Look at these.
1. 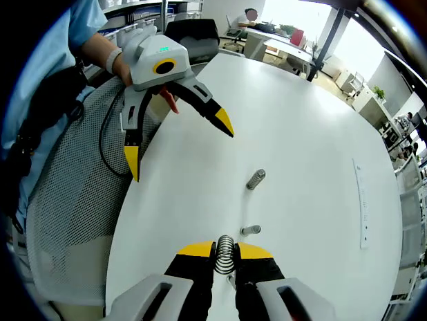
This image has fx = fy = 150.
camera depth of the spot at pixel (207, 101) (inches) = 8.3
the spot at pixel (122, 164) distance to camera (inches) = 9.9
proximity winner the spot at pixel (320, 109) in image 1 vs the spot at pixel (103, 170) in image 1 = spot at pixel (103, 170) in image 1
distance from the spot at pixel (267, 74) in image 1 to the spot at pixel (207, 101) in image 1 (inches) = 18.0
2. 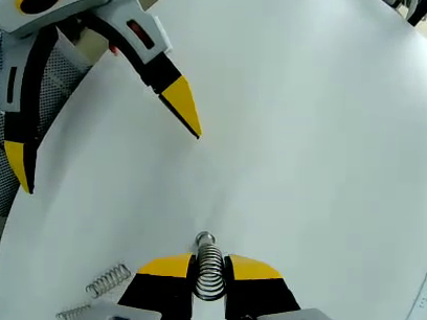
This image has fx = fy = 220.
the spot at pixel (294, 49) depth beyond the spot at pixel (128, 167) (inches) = 1.9
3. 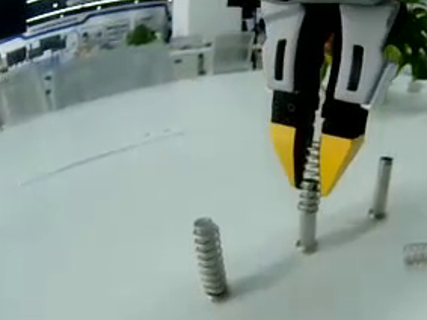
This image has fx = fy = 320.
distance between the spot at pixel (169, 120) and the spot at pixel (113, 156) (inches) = 7.2
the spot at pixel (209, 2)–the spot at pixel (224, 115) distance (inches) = 195.6
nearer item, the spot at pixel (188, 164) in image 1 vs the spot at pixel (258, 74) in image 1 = spot at pixel (188, 164) in image 1
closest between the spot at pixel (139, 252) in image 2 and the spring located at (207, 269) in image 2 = spring located at (207, 269) in image 2
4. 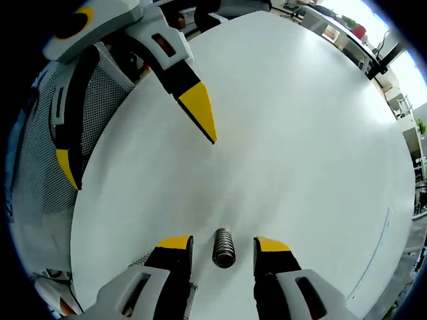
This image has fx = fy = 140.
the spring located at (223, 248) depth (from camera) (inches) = 3.5
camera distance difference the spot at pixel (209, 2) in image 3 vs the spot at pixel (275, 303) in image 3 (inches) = 185.9
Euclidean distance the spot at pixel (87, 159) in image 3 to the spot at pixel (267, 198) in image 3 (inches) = 12.9
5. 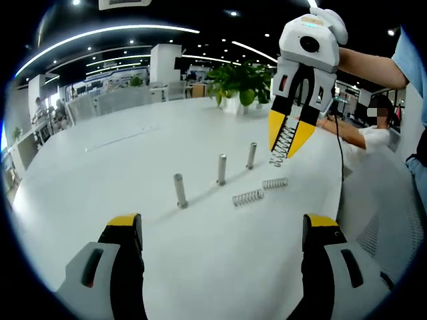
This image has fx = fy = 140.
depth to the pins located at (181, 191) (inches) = 7.2
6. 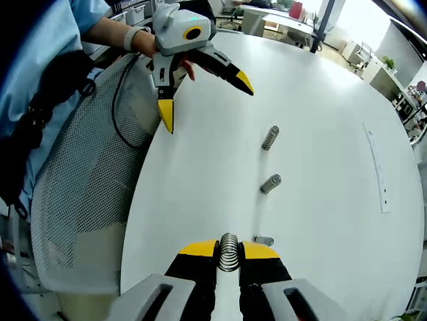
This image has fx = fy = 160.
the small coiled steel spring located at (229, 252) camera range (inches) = 3.7
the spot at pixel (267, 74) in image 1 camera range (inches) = 19.8
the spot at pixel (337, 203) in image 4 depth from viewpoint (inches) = 5.7
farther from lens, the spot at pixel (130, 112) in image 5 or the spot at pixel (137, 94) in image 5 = spot at pixel (137, 94) in image 5
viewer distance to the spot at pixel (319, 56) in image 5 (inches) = 4.0
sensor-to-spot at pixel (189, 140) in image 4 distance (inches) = 6.1
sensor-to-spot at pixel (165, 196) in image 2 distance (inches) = 8.1
